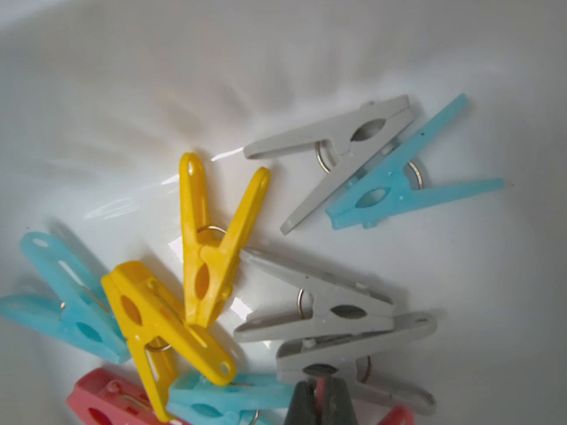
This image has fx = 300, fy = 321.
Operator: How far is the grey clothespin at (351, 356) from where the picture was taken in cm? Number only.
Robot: 10.6
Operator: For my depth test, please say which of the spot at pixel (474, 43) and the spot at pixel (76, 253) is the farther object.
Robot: spot at pixel (76, 253)
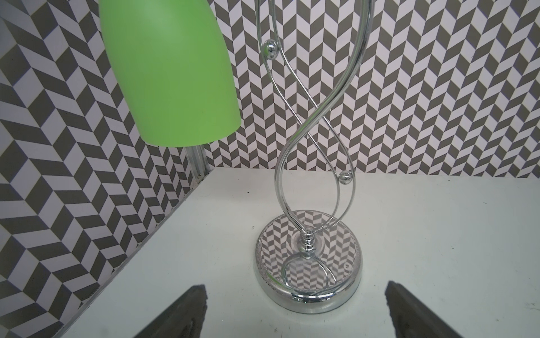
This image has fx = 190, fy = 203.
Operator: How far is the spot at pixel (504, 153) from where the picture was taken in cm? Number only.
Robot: 41.7
